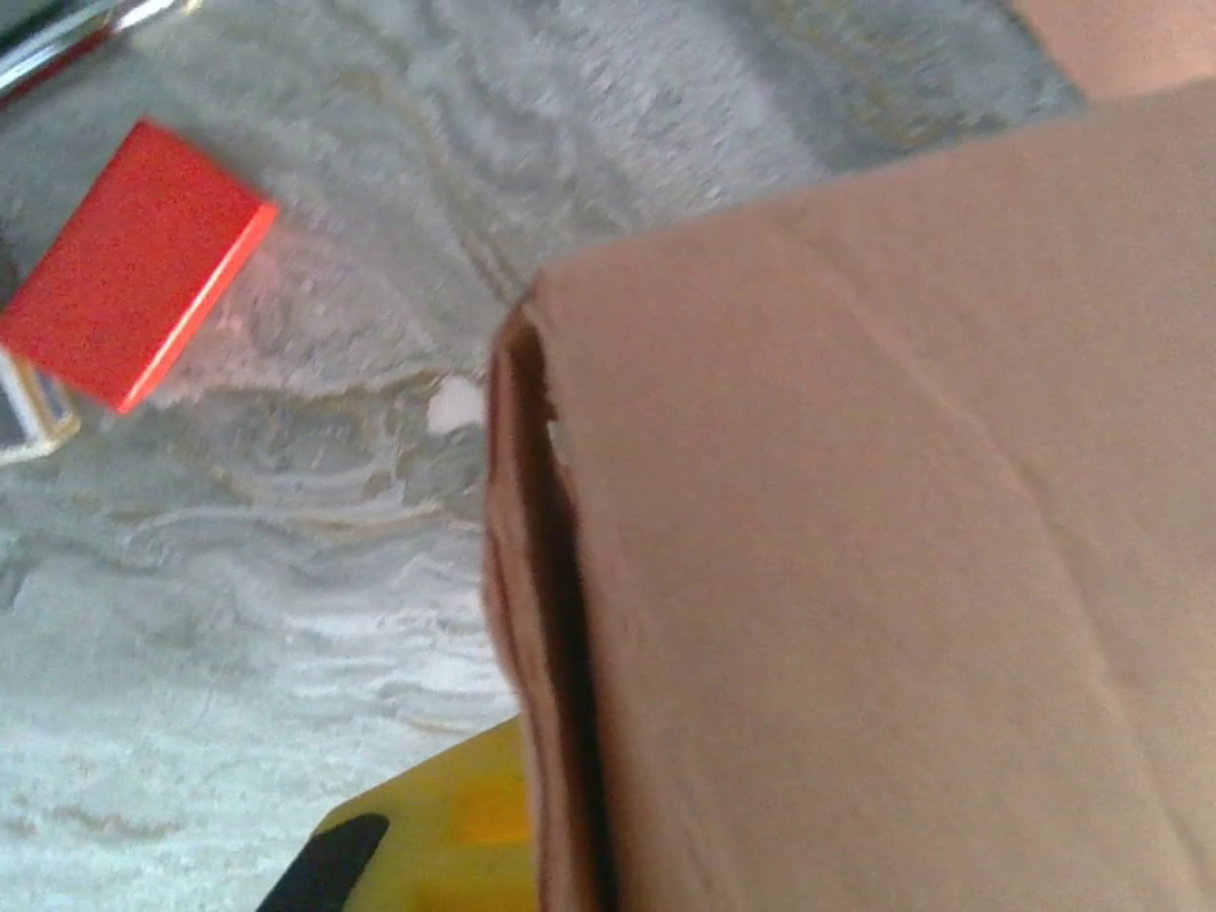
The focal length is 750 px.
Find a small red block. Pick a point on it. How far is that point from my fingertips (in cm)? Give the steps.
Where the fingertips would meet: pixel (627, 737), depth ≈ 9.3 cm
Small red block: pixel (166, 227), depth ≈ 16.3 cm
Ahead = object depth - fingertip depth = 16.3 - 9.3 = 7.0 cm
Right of the fingertips ≈ -10.1 cm
Down from the fingertips ≈ -8.6 cm
Straight-line distance = sqrt(ahead^2 + right^2 + down^2) = sqrt(7.0^2 + (-10.1)^2 + (-8.6)^2) = 15.0 cm
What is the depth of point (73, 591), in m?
0.21
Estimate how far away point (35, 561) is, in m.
0.20
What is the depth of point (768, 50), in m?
0.22
